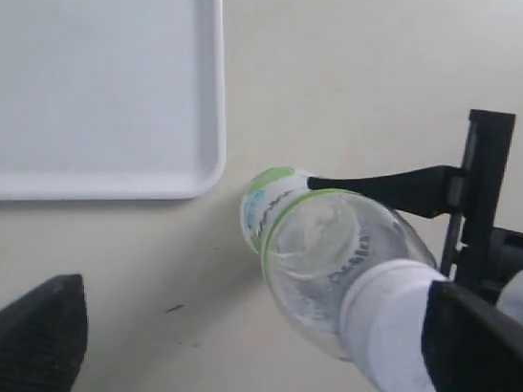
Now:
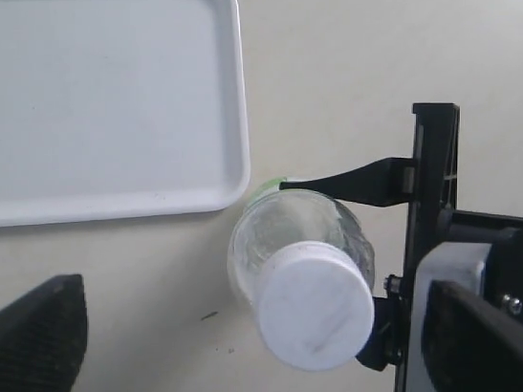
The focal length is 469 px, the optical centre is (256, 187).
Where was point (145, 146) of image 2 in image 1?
[114, 126]
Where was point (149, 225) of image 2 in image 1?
[115, 210]
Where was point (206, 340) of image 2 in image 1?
[170, 334]
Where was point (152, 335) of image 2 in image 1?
[113, 326]
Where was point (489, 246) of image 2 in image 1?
moved
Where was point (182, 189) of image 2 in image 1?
[152, 174]
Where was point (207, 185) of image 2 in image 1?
[179, 170]
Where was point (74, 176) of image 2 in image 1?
[33, 153]
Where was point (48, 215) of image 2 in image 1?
[3, 195]
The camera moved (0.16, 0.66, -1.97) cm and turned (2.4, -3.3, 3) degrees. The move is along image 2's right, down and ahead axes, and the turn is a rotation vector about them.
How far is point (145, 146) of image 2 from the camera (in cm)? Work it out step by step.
In image 1: (114, 126)
Lens distortion: small
With the camera's turn undone = (114, 126) rotated by (-2.4, 3.3, -3) degrees = (141, 153)
Shift in y = 153 − 146 = 7 px, too small to triangulate
Depth by eye ≈ 37.9 cm
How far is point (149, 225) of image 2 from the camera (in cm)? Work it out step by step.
In image 1: (115, 210)
Lens distortion: small
With the camera's turn undone = (115, 210) rotated by (-2.4, 3.3, -3) degrees = (145, 236)
Shift in y = 236 − 225 = 11 px
Pixels from centre = 236 − 187 = 49 px
Depth = (focal length × move down − pixels from centre × move ahead) / shift = (469 × 0.66 − 49 × (-1.97)) / 11 = (309.54 − (-96.53)) / 11 = 406.07 / 11 = 36.9 cm
